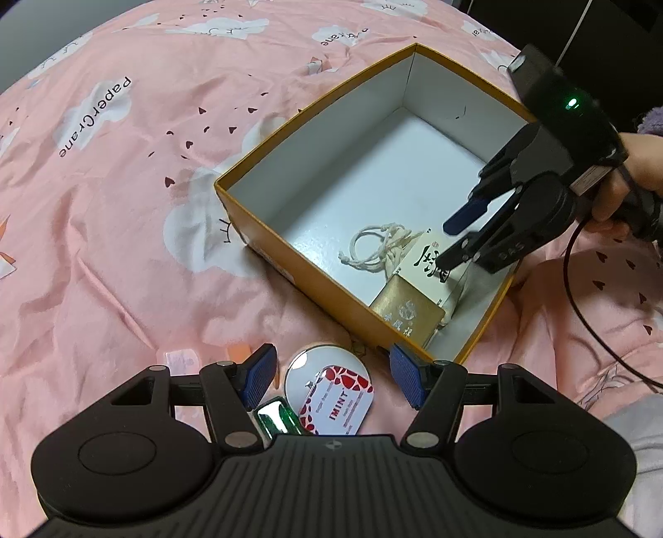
Q1. How far away from the viewer does the red-and-white IMINT tin sit, in inches?
A1. Approx. 8.9 inches.

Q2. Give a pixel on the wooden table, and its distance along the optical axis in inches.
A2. No wooden table in view.

Q3. Find a pink cloud-print bed cover. Give the pixel, then the depth in inches.
A3. (124,207), 10.0 inches

Q4. Could you work out the distance between the spot at (270,294) and the gold cube near (408,315), in inches?
A4. Approx. 4.9 inches.

